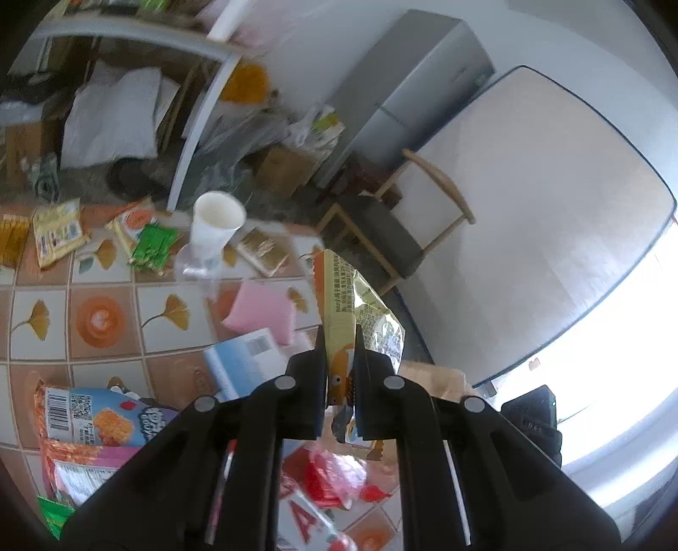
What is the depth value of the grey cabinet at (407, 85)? 51 inches
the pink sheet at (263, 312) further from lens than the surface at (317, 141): no
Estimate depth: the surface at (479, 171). 52 inches
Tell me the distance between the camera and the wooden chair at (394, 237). 41 inches
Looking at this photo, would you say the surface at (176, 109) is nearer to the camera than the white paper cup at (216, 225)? no
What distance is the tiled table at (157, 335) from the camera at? 9 inches
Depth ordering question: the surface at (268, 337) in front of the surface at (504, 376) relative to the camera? yes
